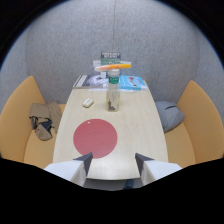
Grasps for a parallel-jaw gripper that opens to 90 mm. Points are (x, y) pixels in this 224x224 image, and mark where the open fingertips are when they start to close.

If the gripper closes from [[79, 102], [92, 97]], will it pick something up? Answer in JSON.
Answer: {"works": false, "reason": "misses"}

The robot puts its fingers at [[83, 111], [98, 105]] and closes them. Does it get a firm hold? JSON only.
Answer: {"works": false, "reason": "misses"}

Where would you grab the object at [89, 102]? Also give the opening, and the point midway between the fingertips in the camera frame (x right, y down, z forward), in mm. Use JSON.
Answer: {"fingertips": [[81, 106], [95, 101]], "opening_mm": 80, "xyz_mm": [-126, -48, 454]}

